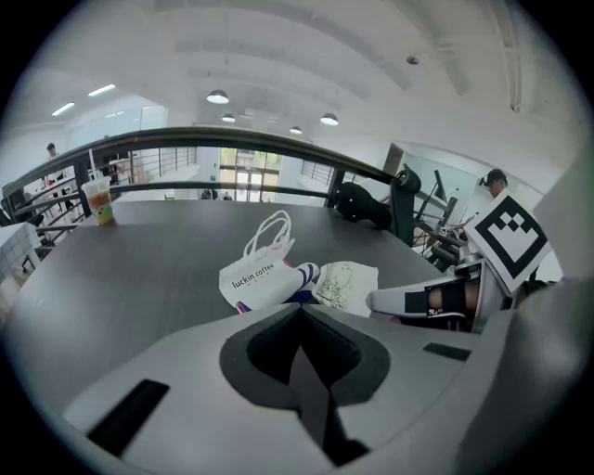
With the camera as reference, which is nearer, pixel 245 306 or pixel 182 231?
pixel 245 306

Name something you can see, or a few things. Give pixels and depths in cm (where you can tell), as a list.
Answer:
- patterned paper cup (347, 284): 18.5 cm
- dark table (139, 277)
- black bag (363, 204): 52.0 cm
- upright drink cup (99, 200)

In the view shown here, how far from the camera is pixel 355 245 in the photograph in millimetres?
404

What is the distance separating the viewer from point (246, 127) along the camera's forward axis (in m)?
5.09

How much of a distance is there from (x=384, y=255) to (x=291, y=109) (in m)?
6.75

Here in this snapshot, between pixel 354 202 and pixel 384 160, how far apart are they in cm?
473.1

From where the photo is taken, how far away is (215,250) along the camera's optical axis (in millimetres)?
258

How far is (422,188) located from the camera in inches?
158.47

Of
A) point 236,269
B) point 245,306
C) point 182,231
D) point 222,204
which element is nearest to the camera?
point 245,306

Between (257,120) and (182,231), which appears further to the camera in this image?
(257,120)

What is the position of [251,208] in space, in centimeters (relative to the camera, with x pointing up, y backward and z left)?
(9.8, -48.5, 17.2)

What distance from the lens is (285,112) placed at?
4.74m

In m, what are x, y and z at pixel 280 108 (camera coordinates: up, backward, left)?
(5.184, -4.530, 0.741)

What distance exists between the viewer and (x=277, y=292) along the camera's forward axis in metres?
0.17

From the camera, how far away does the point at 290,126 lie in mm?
5406

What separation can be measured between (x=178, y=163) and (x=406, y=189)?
643.5cm

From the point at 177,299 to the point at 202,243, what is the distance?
0.14m

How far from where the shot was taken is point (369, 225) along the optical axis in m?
0.59
